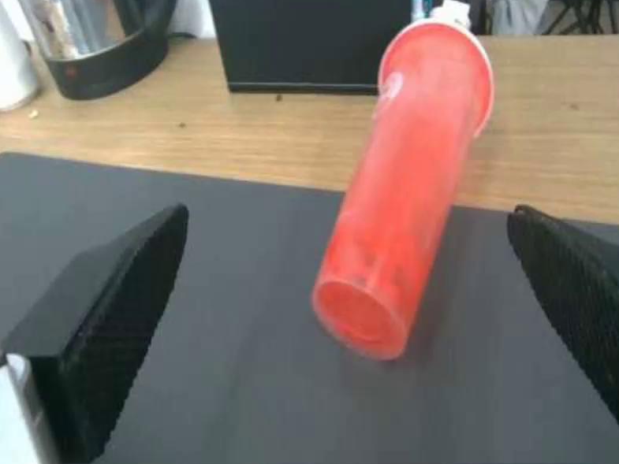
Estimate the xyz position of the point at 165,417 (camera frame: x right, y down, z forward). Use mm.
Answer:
(-85, 83, 230)

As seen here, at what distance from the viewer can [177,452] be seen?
21.7 centimetres

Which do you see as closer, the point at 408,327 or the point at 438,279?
the point at 408,327

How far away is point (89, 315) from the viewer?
7.9 cm

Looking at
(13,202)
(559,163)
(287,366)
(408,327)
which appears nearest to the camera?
(408,327)

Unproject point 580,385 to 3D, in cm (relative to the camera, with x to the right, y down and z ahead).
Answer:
(14.7, 6.2, 20.5)

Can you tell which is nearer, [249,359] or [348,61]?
[249,359]

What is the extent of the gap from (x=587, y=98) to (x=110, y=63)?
0.529 metres

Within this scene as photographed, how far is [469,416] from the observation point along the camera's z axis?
204mm

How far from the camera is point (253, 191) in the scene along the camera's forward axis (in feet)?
1.106

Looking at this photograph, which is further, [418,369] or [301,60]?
[301,60]

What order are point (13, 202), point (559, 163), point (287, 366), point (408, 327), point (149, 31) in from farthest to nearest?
point (149, 31) → point (13, 202) → point (559, 163) → point (287, 366) → point (408, 327)

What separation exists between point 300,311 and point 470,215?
139 mm

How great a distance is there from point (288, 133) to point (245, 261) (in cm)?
13.0

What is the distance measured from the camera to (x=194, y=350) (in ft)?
0.832

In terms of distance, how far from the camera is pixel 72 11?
436 mm

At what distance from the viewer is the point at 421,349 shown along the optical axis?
9.08 inches

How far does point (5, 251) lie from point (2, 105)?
247 mm

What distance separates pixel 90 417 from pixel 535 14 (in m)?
1.885

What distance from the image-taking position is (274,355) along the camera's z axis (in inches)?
9.54

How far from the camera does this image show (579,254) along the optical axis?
0.089 m

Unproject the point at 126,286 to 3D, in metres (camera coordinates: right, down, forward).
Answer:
(-0.043, 0.009, 0.090)

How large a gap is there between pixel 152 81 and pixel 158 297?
454mm
